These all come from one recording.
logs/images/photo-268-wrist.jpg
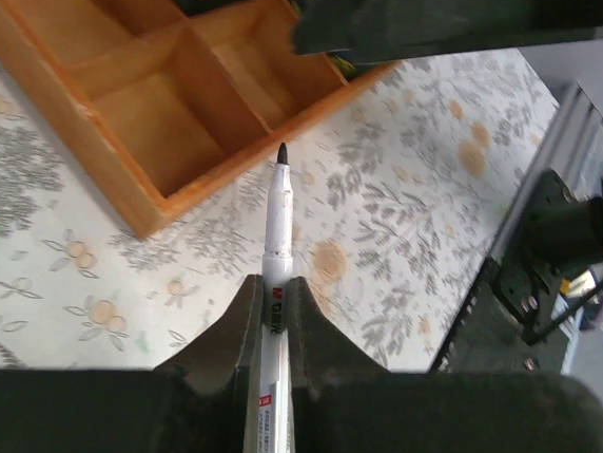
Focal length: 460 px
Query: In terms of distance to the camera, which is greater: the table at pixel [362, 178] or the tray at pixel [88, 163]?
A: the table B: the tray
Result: A
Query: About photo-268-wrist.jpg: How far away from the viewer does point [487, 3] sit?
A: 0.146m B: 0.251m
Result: A
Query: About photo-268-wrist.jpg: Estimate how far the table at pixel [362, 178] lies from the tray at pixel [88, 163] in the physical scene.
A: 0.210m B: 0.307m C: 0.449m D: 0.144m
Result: A
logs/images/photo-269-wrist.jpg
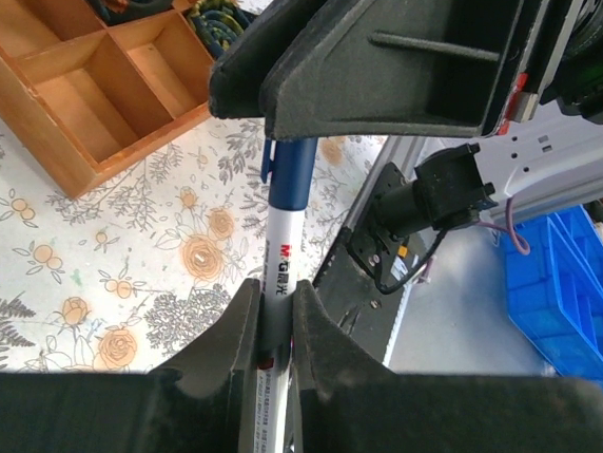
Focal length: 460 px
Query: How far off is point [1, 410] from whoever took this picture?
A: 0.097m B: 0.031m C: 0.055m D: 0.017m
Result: B
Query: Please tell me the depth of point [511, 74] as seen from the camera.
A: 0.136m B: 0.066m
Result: A
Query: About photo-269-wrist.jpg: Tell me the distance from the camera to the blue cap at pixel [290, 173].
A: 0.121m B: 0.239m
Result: A
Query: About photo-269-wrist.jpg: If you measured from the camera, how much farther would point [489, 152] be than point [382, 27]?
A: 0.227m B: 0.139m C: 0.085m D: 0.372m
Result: D
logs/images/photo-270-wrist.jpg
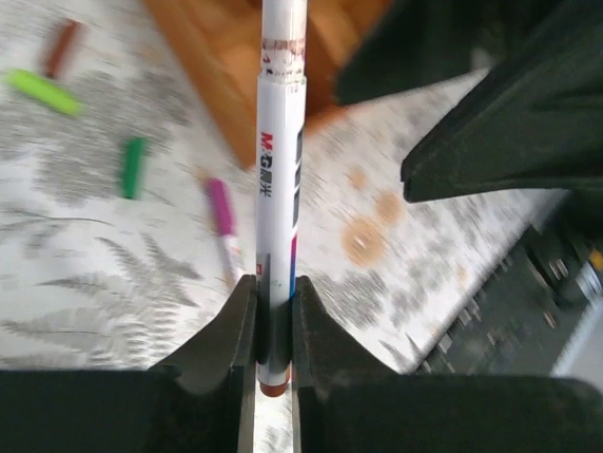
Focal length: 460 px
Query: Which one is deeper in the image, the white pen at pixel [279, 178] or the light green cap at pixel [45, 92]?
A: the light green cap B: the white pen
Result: A
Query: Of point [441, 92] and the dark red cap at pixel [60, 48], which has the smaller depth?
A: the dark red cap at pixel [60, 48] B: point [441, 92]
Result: A
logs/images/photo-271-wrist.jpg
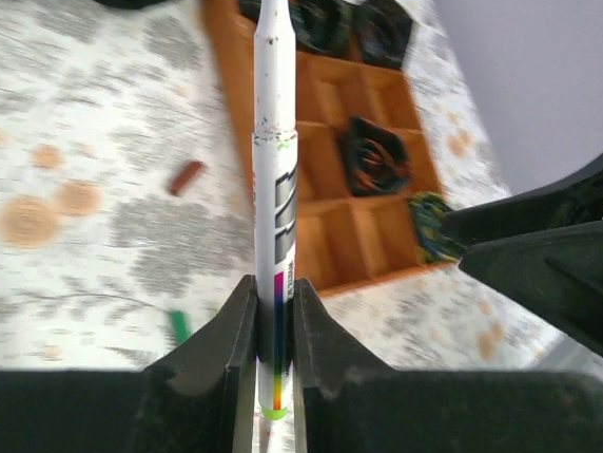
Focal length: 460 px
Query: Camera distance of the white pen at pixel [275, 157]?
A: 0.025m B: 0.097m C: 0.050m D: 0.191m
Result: B
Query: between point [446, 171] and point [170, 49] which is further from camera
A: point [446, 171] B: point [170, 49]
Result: A
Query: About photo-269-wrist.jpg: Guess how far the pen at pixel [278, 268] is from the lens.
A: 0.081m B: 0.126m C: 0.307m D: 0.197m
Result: B
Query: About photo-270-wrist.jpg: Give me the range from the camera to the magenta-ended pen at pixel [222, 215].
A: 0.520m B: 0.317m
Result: B
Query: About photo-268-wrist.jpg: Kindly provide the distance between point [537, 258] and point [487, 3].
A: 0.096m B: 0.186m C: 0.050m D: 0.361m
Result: D
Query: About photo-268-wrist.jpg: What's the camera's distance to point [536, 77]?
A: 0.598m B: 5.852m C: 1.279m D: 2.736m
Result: A
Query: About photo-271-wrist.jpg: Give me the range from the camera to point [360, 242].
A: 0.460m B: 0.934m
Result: A
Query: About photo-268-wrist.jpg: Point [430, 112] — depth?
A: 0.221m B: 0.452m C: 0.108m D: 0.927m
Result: B
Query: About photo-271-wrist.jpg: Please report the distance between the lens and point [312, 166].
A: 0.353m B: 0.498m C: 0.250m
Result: B
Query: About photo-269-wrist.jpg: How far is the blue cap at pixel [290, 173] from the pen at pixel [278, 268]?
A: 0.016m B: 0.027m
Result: B
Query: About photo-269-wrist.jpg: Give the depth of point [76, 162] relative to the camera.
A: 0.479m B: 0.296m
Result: B
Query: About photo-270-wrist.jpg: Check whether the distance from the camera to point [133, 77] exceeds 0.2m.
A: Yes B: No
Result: A
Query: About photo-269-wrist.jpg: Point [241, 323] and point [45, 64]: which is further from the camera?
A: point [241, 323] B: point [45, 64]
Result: B
